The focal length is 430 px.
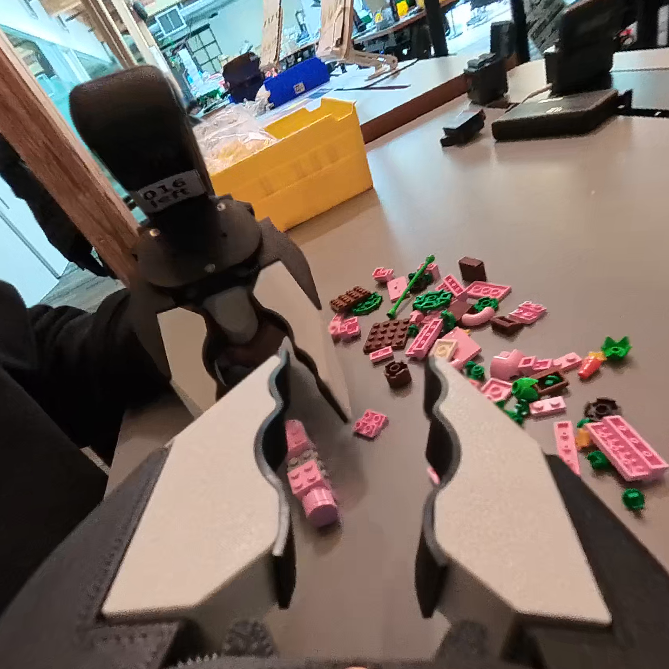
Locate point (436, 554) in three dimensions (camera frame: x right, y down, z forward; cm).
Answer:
(1.7, 3.7, 6.7)

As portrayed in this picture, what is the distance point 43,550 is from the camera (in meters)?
0.262

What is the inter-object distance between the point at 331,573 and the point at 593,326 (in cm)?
20.0

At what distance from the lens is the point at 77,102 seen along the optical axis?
19.5cm

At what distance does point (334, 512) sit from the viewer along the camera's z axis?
0.205 m

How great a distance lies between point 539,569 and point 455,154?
62.4 centimetres

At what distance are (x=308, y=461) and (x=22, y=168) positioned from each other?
7.733ft

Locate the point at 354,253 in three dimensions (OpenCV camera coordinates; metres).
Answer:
(0.022, -0.081, 0.477)

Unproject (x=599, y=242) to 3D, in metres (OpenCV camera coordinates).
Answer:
(0.190, -0.064, 0.314)

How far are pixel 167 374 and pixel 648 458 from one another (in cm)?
23.0

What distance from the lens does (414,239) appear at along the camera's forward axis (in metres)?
0.447

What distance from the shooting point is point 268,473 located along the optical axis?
0.284 ft

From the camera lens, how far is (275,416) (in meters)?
0.102

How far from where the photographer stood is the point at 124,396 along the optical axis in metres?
0.397

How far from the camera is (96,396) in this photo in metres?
0.392

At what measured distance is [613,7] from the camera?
0.567 m
